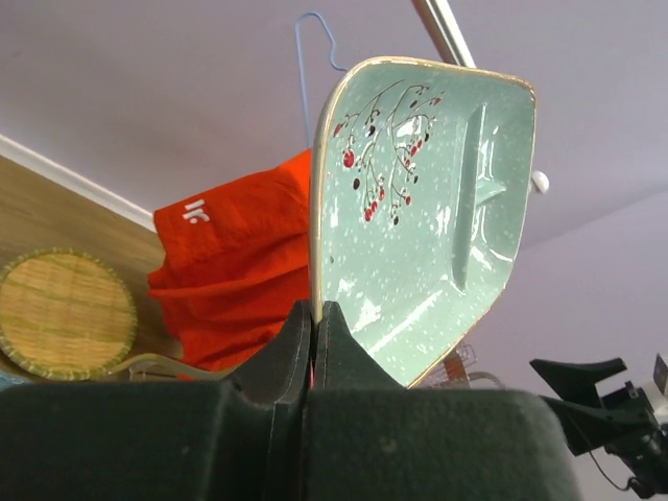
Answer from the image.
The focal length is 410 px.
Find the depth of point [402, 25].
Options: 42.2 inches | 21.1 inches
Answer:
21.1 inches
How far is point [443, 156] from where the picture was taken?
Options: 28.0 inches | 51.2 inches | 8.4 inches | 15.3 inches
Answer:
8.4 inches
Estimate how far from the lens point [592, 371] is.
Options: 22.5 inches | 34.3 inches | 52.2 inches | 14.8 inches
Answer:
22.5 inches
